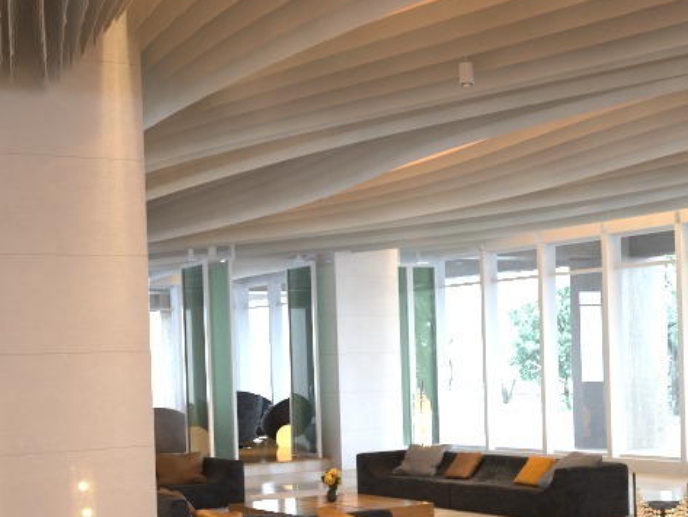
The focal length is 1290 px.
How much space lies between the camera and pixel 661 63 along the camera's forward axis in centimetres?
855

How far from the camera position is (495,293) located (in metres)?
21.8

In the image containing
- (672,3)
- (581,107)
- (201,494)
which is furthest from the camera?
(201,494)

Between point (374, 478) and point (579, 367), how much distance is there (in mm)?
5377

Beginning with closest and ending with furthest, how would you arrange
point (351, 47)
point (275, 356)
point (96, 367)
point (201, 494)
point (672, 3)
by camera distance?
1. point (672, 3)
2. point (96, 367)
3. point (351, 47)
4. point (201, 494)
5. point (275, 356)

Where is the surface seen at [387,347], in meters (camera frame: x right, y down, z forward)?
(0.72, 1.47, 21.36)

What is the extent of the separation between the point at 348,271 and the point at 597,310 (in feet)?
13.1

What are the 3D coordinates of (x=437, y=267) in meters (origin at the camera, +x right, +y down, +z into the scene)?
(1.60, 0.17, 22.68)

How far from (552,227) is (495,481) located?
483 centimetres

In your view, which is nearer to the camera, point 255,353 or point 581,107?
point 581,107

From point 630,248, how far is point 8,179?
42.5ft

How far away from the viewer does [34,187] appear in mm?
8085

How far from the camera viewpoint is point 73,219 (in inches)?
323

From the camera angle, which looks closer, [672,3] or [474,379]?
[672,3]

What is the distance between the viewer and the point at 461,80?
848 cm

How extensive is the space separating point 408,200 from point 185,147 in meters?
5.64

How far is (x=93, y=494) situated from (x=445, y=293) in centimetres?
1511

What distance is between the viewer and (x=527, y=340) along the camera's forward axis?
69.2 feet

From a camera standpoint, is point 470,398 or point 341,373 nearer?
point 341,373

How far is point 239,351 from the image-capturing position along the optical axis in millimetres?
28363

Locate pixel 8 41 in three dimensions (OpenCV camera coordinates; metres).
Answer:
(-2.09, -1.34, 8.08)

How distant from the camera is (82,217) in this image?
8249 mm

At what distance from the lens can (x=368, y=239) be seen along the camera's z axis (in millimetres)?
19417
